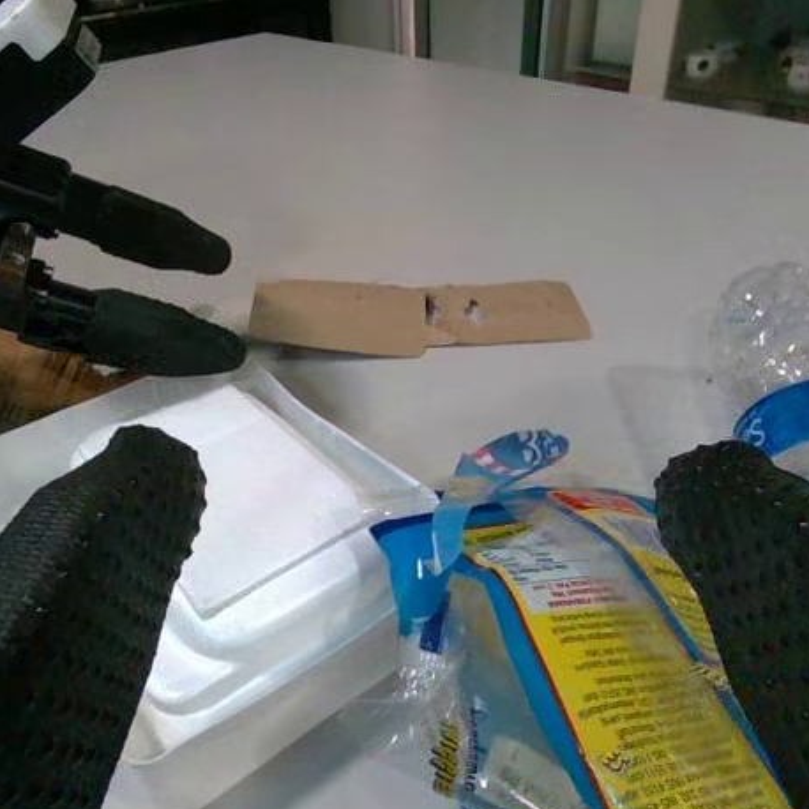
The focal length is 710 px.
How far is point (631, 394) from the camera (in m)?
0.280
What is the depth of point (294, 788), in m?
0.161
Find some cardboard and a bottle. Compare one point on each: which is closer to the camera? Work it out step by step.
Cardboard: at (375, 320), depth ≈ 33.0 cm
Bottle: at (799, 357), depth ≈ 22.1 cm
Compare the depths: 22.1 < 33.0
Closer: bottle
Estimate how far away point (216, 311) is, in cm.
34.6
